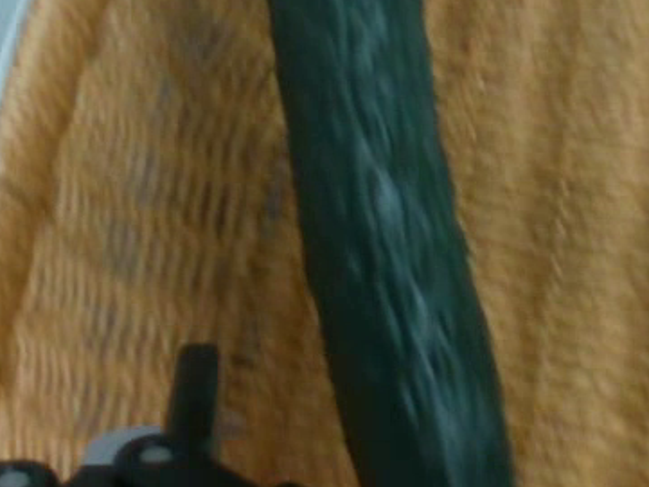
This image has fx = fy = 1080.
Which is closest to the camera between point (380, 54) and point (151, 58)?
Point (380, 54).

Please tell me the depth of point (391, 126) as seen from the camera. [centimeters]
Approximately 22 cm.

How much more distant than point (423, 245) is point (213, 101)? [centimeters]
Approximately 9 cm.

Where along the depth axis is point (412, 358), counting from the camera? [centimeters]
Approximately 21 cm.

How far off is point (410, 439) from whoever took this picture? [centimeters]
Approximately 21 cm.

Estimate how far point (412, 358) lies from point (423, 245) in the physical scene. [centimeters]
Approximately 2 cm.

